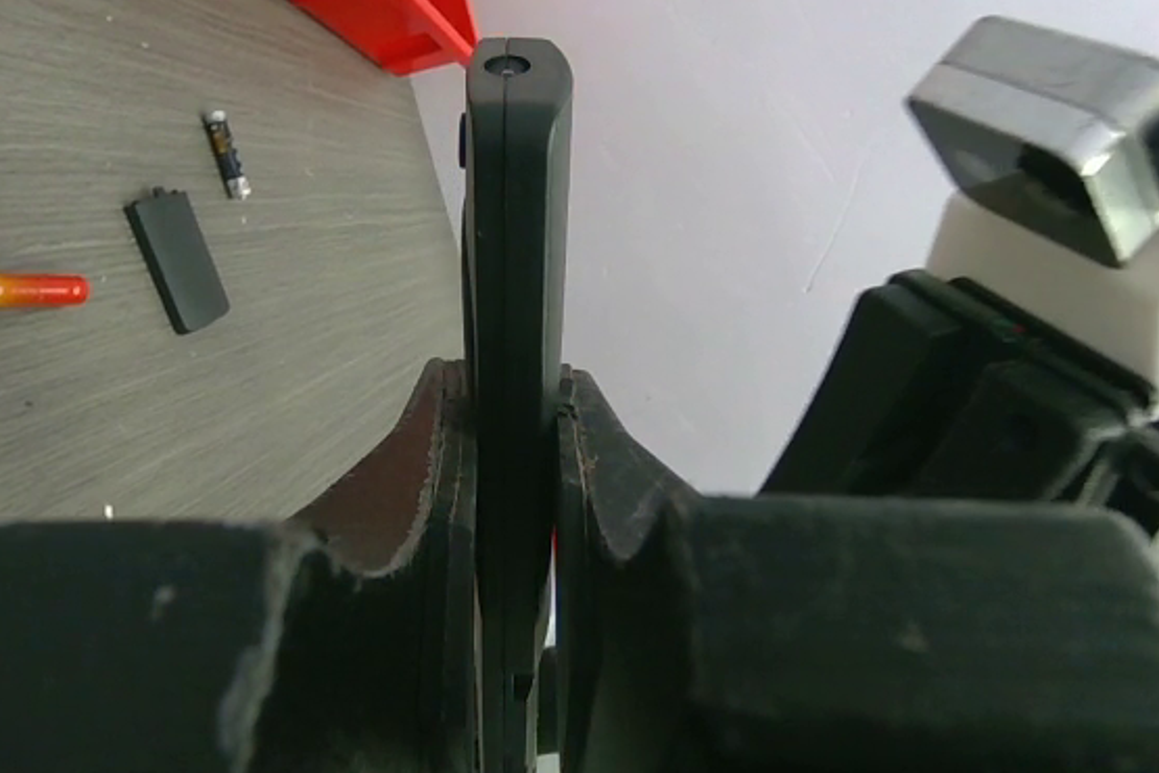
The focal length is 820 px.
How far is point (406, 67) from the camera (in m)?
0.679
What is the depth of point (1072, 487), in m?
0.151
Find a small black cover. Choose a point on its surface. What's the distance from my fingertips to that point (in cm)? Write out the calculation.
Where the fingertips would meet: pixel (515, 387), depth: about 14.9 cm
Small black cover: pixel (172, 245), depth: about 33.4 cm
Ahead = object depth - fingertip depth = 33.4 - 14.9 = 18.5 cm
Right of the fingertips: about -14.5 cm
Down from the fingertips: about -3.5 cm
Straight-line distance = sqrt(ahead^2 + right^2 + down^2) = sqrt(18.5^2 + (-14.5)^2 + (-3.5)^2) = 23.8 cm
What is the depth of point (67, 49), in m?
0.310
